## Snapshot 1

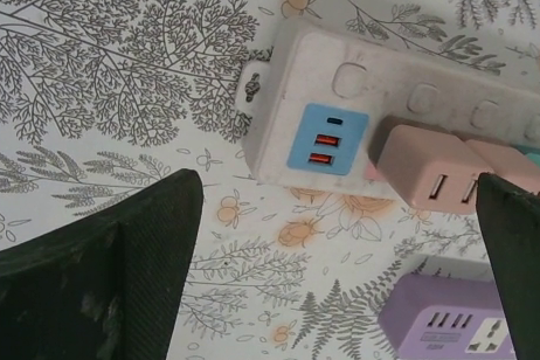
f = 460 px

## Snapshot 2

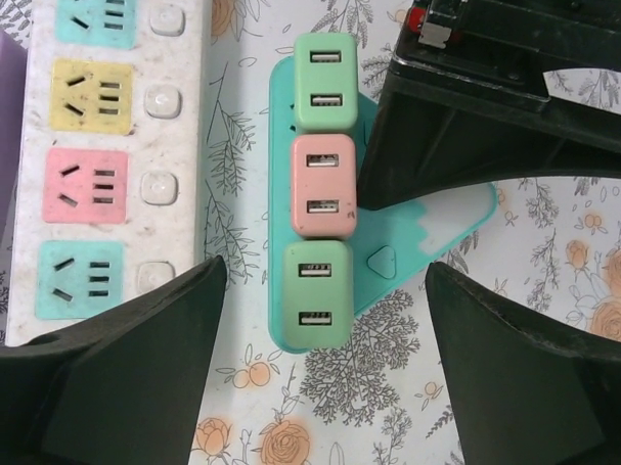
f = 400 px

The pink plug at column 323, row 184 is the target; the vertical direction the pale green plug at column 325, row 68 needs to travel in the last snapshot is down.
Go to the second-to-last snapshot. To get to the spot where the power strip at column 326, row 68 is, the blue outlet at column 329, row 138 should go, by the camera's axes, 0.0 inches to the left, 1.2 inches up and 0.6 inches back.
